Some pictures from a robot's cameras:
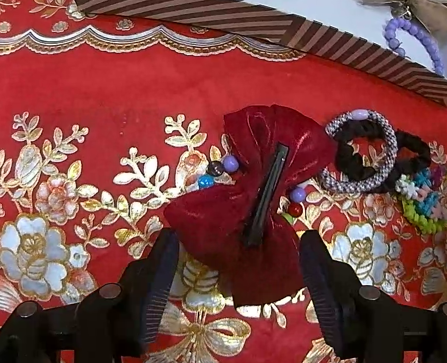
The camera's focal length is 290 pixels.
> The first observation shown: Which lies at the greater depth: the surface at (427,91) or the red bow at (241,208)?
surface at (427,91)
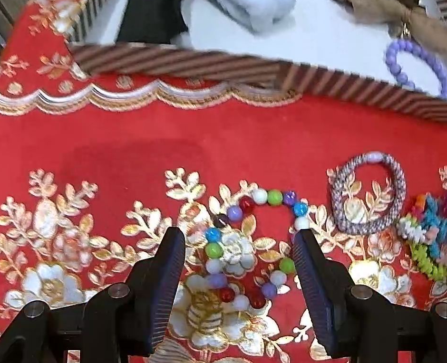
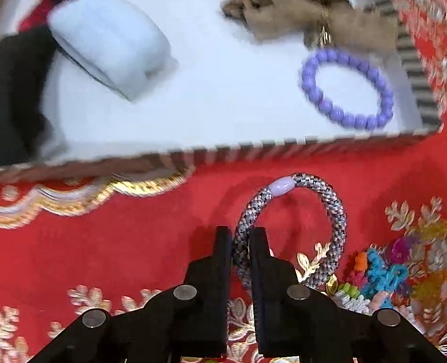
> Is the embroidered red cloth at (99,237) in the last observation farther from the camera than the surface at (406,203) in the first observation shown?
No
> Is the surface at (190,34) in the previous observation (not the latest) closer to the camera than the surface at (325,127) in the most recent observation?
No
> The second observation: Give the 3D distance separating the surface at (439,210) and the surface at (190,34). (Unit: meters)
0.233
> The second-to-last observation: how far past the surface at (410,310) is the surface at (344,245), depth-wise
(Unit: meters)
0.105
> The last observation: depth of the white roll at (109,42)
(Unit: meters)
0.141
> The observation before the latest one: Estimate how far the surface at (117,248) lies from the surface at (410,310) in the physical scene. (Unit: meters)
0.159
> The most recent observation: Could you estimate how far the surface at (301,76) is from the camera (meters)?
0.181
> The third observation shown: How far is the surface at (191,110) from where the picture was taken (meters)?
0.171
